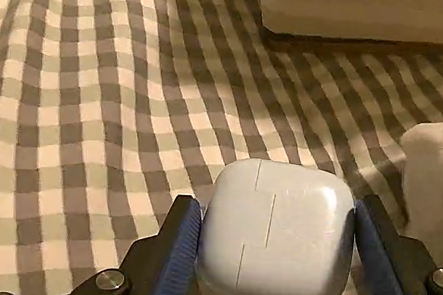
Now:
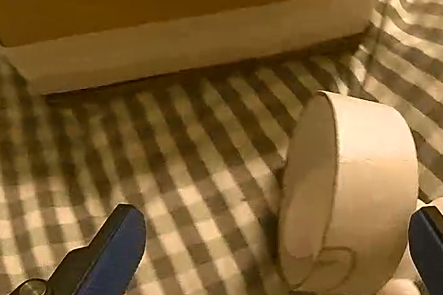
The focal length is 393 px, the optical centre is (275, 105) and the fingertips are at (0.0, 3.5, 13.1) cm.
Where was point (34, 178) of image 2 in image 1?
[270, 114]
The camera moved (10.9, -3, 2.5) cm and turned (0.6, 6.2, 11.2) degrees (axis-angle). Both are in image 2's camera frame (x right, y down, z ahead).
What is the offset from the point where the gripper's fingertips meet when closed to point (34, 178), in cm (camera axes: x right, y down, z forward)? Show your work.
Same point in image 1: (270, 114)
Lens distortion: too large to triangulate
Depth by eye: about 18.5 cm
Right of the camera: about -13.4 cm
Down from the camera: about 4.1 cm
From the fingertips = (right, down, depth) - fingertips = (-13.4, 4.1, 18.5) - (0.0, 3.5, 13.1) = (-13.4, 0.6, 5.4) cm
Between the fingers? no
